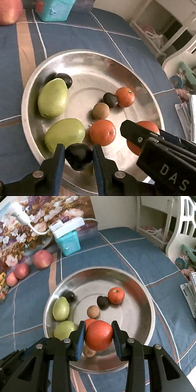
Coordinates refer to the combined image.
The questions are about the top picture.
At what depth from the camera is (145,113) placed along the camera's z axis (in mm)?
262

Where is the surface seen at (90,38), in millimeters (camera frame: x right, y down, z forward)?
(-15, -145, 320)

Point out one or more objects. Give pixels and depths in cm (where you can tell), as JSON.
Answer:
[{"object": "orange round citrus fruit", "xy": [149, 127]}, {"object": "small dark purple plum", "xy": [79, 155], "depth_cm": 10.7}, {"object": "round stainless-steel dish", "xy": [120, 64], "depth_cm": 26.5}, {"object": "brown round longan", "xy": [100, 110], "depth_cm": 20.2}]

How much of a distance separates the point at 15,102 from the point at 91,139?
0.376 ft

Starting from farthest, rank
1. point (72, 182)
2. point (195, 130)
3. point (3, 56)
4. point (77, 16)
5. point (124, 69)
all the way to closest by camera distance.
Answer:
point (77, 16), point (195, 130), point (124, 69), point (3, 56), point (72, 182)

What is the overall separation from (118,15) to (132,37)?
0.175m

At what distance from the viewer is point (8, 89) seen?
0.543ft

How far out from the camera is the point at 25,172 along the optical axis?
129 millimetres

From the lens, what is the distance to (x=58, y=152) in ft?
0.322

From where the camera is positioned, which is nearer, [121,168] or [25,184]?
[25,184]

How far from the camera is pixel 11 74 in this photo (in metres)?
0.178

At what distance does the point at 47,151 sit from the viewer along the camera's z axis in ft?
0.470

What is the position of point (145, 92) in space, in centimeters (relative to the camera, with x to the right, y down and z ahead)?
(9.4, -1.2, 26.7)

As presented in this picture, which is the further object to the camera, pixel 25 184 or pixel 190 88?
pixel 190 88

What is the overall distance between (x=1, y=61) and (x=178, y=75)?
1.679 ft

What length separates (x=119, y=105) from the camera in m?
0.253

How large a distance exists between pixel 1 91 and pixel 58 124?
0.316 ft

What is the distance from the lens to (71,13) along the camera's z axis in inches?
14.07
